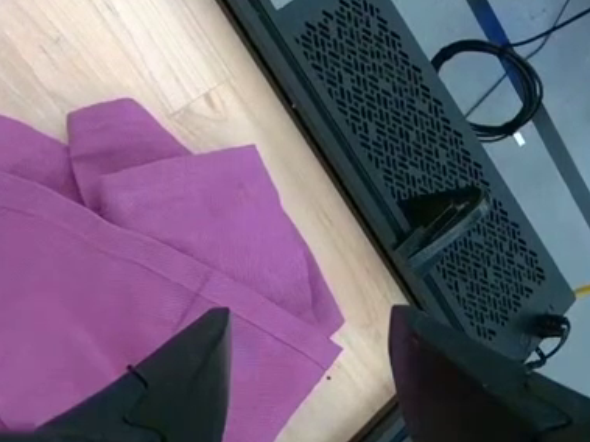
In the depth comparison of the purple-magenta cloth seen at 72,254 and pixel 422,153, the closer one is the purple-magenta cloth seen at 72,254.
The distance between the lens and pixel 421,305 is 32.8 cm.
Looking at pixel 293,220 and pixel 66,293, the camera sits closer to pixel 66,293.
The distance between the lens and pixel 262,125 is 30.1 cm.
